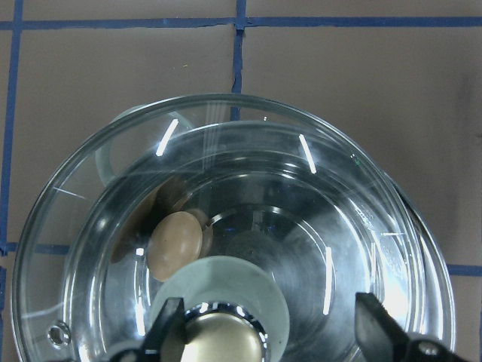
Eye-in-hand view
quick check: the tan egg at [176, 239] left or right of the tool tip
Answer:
Hmm, left.
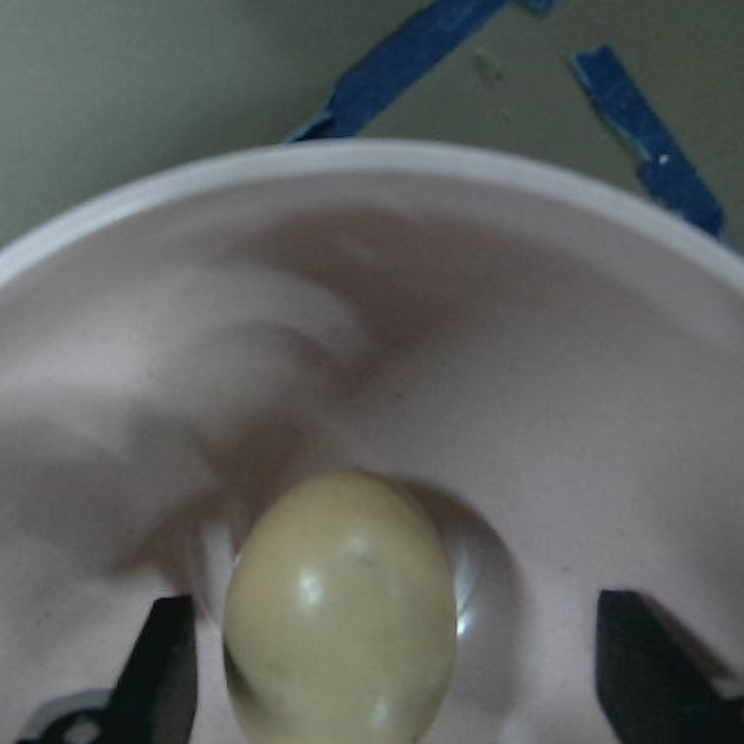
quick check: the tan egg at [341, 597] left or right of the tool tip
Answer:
Hmm, left.
